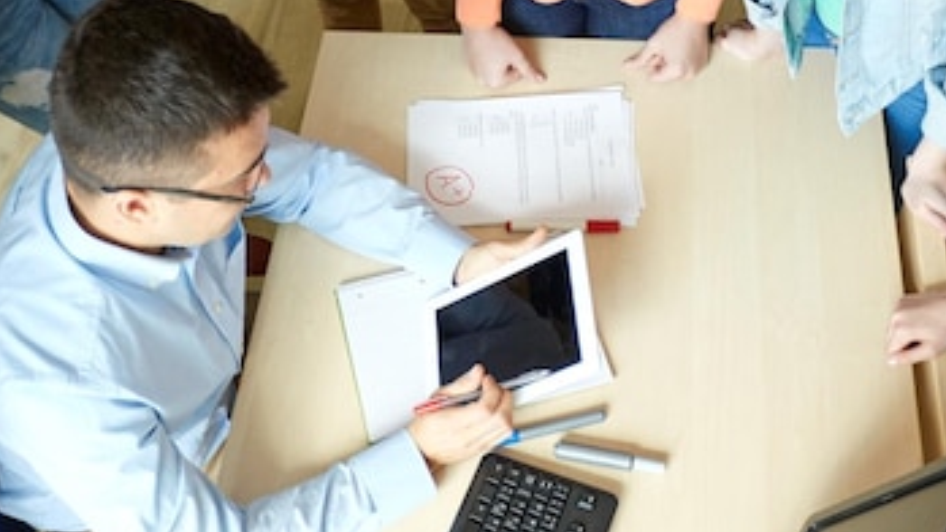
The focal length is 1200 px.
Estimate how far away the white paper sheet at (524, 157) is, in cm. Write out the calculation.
Endpoints: (406, 172), (637, 155)
Physical span ≈ 31.2 cm
Span in pixels = sqrt((637 - 406)^2 + (172 - 155)^2) = 232 px
Depth = focal length * physical span / span in pixels = 1200 * 31.2 / 232 = 161.4 cm
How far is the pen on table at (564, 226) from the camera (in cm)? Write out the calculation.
Endpoints: (503, 226), (624, 226)
Physical span ≈ 15.4 cm
Span in pixels = 624 - 503 = 121 px
Depth = focal length * physical span / span in pixels = 1200 * 15.4 / 121 = 152.7 cm
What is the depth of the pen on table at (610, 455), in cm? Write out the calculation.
Endpoints: (552, 448), (665, 469)
Physical span ≈ 12.8 cm
Span in pixels = sqrt((665 - 552)^2 + (469 - 448)^2) = 115 px
Depth = focal length * physical span / span in pixels = 1200 * 12.8 / 115 = 133.6 cm
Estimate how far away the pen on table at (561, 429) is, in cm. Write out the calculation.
Endpoints: (502, 442), (608, 415)
Physical span ≈ 12.5 cm
Span in pixels = sqrt((608 - 502)^2 + (442 - 415)^2) = 109 px
Depth = focal length * physical span / span in pixels = 1200 * 12.5 / 109 = 137.6 cm
